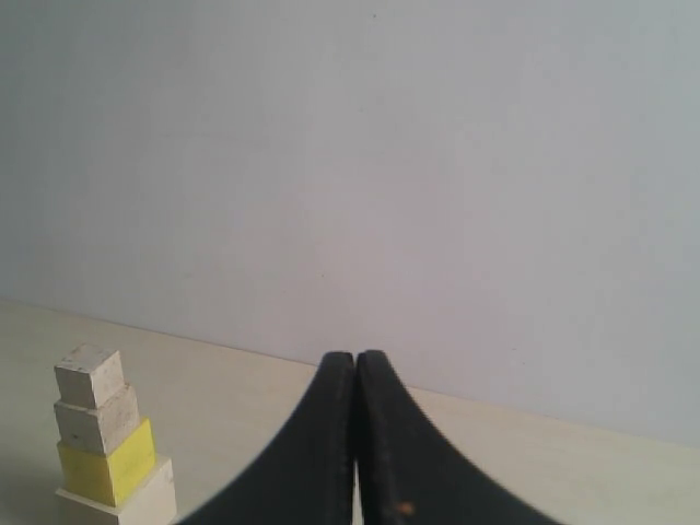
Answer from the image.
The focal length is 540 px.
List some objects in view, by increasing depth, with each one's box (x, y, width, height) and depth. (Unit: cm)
- beige wooden block: [55, 345, 70, 64]; 47.5 cm
- beige wooden block: [55, 384, 85, 72]; 49.1 cm
- yellow block: [57, 418, 98, 88]; 51.3 cm

